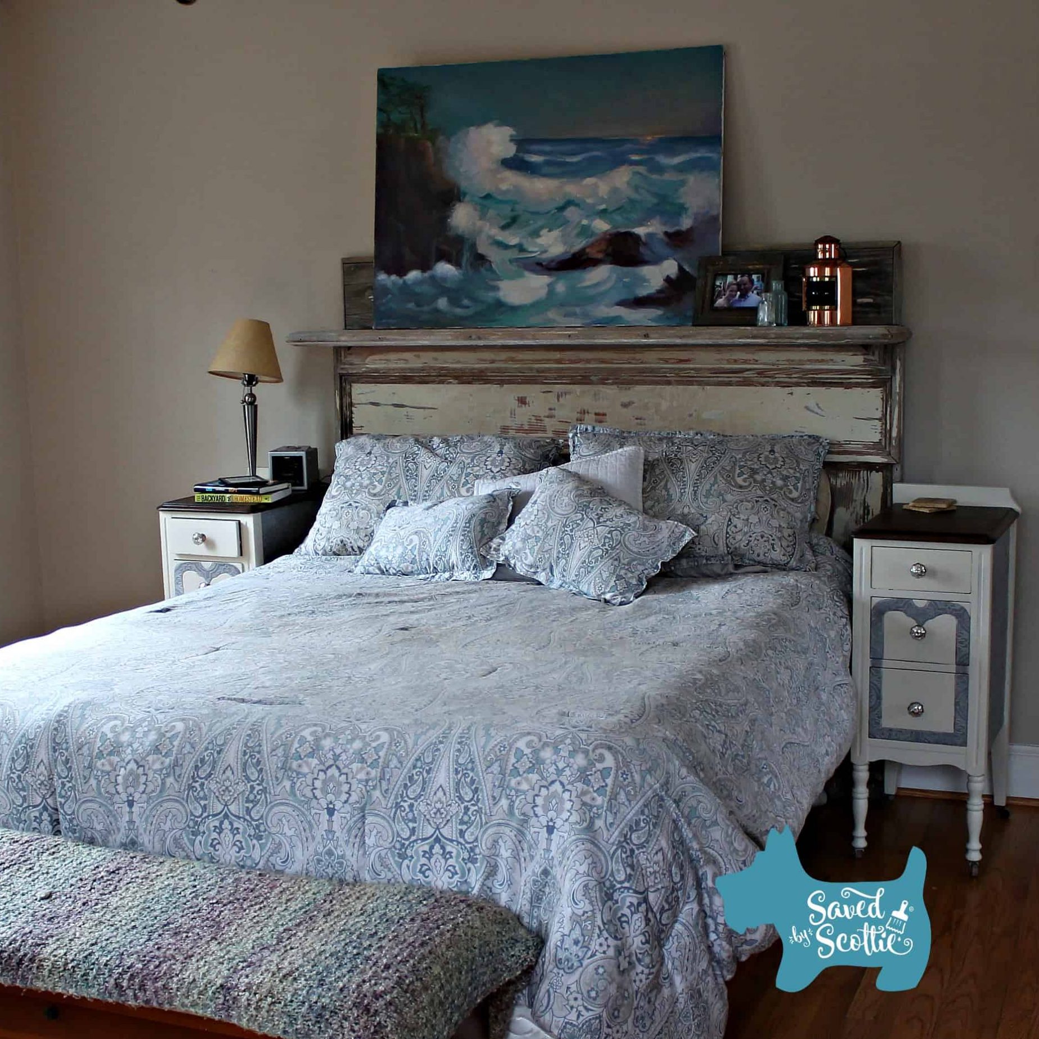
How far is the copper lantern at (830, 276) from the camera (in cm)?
379.9
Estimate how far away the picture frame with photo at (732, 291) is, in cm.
396.7
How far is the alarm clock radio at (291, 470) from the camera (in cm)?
458.2
